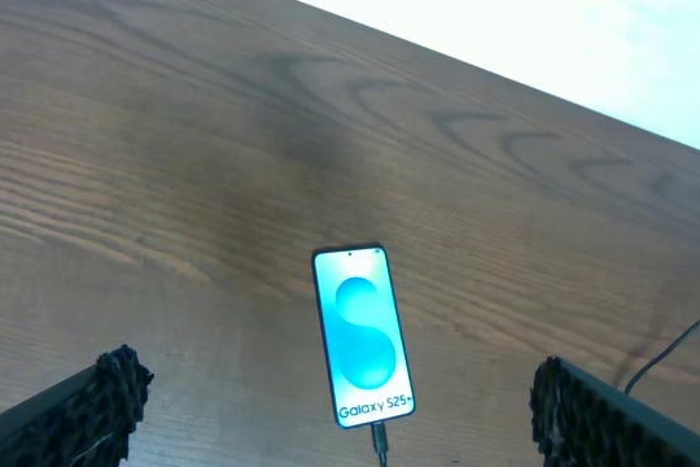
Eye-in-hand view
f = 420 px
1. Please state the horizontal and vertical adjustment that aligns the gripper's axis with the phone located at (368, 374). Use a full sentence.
The alignment correction needed for the phone located at (368, 374) in the end effector's frame is 1.1 inches to the right and 8.2 inches down.
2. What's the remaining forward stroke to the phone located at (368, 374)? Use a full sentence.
The forward offset of the phone located at (368, 374) from the gripper's fingertips along the gripper's pointing direction is 8.4 inches.
